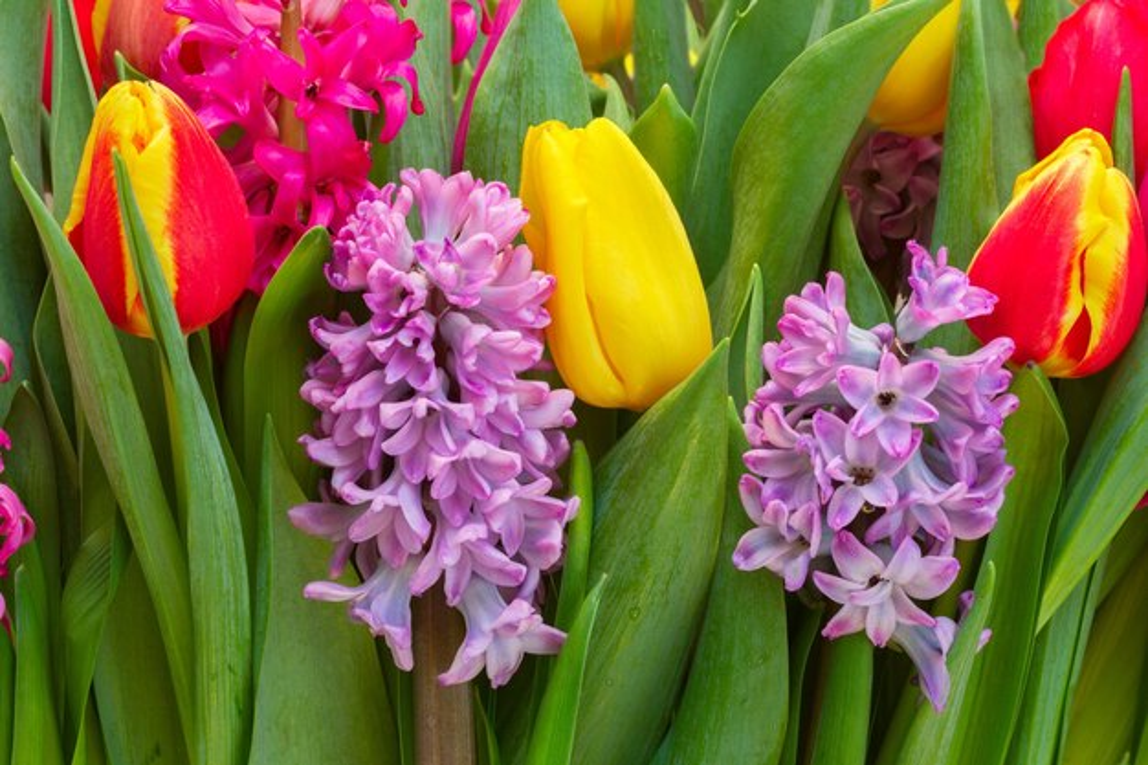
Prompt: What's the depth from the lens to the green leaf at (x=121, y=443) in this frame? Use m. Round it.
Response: 0.51 meters

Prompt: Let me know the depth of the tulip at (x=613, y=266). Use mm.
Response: 502 millimeters

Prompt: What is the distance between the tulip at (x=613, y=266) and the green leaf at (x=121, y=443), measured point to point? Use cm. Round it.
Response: 11 centimeters

